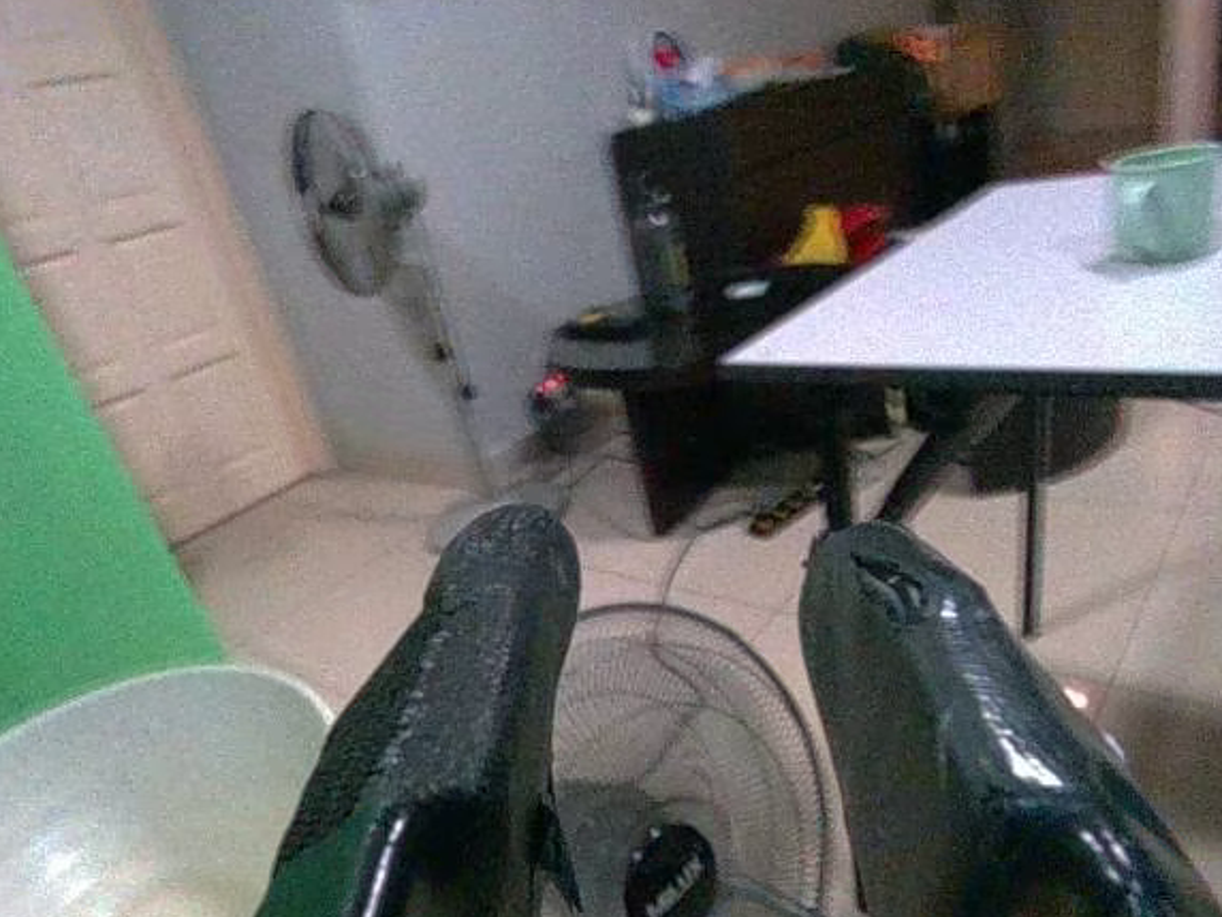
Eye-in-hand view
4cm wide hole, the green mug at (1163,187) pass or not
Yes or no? no
